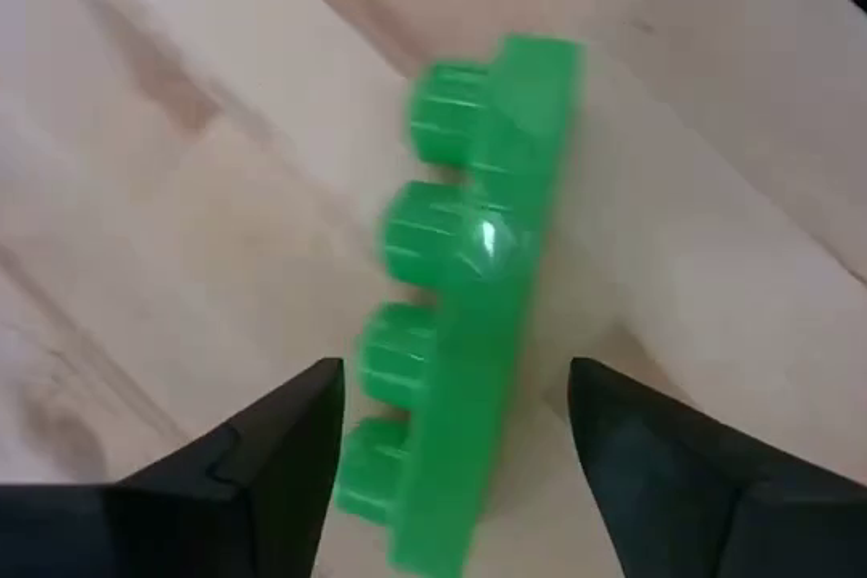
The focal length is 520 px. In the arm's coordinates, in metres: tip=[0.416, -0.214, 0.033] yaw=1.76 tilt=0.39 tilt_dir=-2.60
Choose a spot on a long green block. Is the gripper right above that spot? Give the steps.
Long green block: pixel (477, 289)
Where the gripper would land: (463, 381)
Error right in the picture ≈ 0.003 m
Error up in the picture ≈ 0.020 m
Picture right, in the arm's axes = (cos(yaw), sin(yaw)) = (cos(1.76), sin(1.76)) = (-0.188, 0.982)
Picture up, in the arm's axes = (-sin(yaw), cos(yaw)) = (-0.982, -0.188)
Move = error right × picture right + error up × picture up = 0.003 × (-0.188, 0.982) + 0.020 × (-0.982, -0.188) = (-0.020, -0.001) m
Target = tip + move = (0.416, -0.214) + (-0.020, -0.001) = (0.396, -0.215) m
Length of the move = √((-0.020)² + (-0.001)²) = 0.02002 m
Lined up (within 0.02 m)? 0.02002 ≥ 0.02, so no
